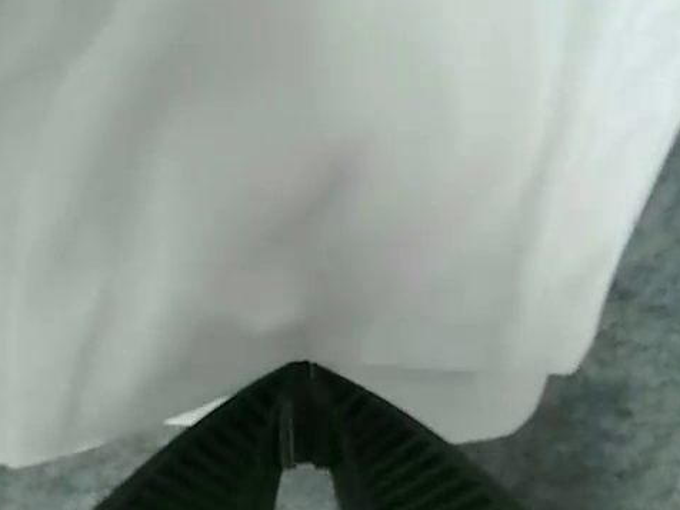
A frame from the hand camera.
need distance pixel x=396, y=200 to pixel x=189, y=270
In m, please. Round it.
0.04 m
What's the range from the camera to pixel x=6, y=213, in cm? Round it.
10 cm
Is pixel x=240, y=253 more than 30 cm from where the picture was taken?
no
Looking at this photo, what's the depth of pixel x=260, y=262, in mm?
114 mm
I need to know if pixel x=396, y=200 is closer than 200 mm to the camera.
yes
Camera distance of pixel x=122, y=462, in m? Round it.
0.14 m
